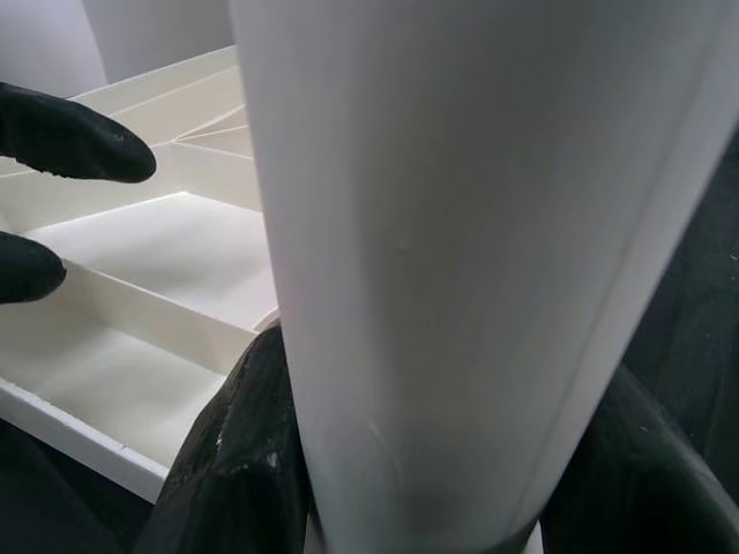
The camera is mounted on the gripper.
- Give me the range from the camera to the spot at pixel (221, 298). No need to be exact.
- 23 cm.
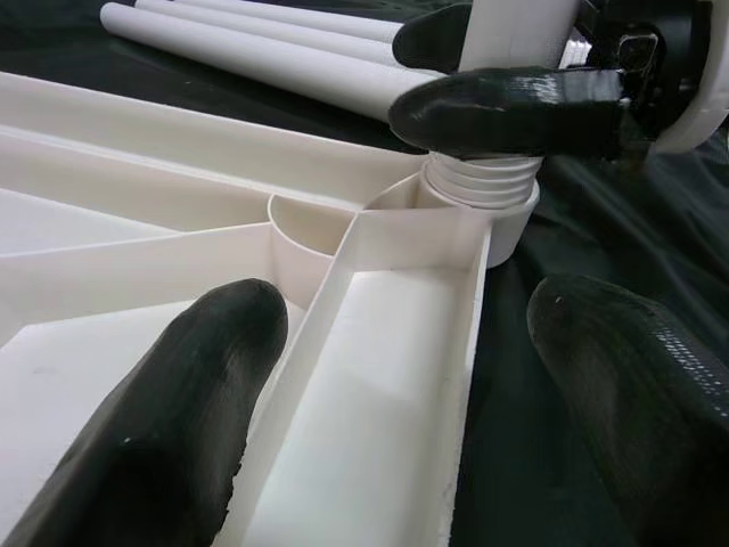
- Give me the range from the camera to the spot at pixel (352, 251). No need to be exact.
- 19 cm.
